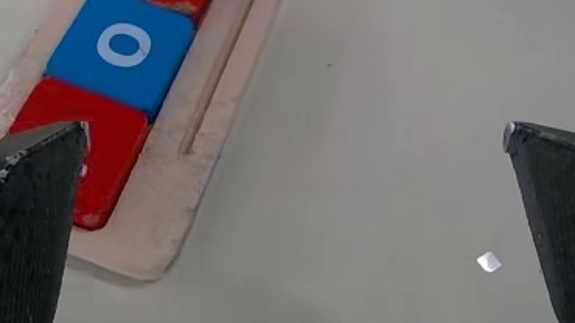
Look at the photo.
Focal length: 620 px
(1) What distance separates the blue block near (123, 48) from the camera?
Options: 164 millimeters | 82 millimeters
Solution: 164 millimeters
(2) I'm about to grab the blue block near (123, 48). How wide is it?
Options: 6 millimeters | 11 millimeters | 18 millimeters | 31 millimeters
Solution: 31 millimeters
